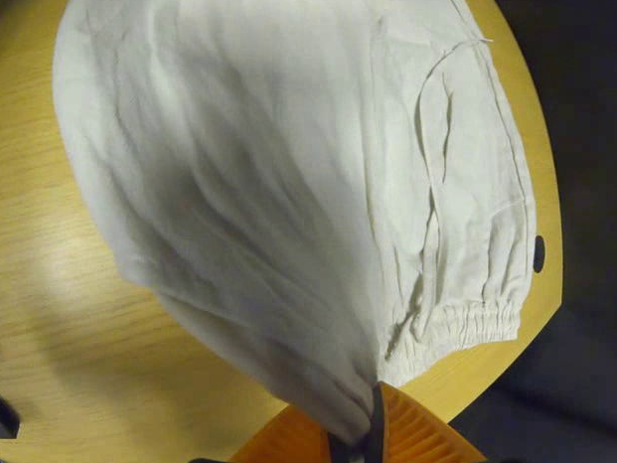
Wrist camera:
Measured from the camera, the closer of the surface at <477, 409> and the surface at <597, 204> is the surface at <597, 204>.
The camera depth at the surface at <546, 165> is 15.0 inches.
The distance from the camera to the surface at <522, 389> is 17.1 inches.
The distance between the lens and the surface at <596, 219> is 13.8 inches.
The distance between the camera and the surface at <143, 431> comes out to 4.9 inches.
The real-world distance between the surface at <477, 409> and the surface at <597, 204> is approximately 18.5 inches.
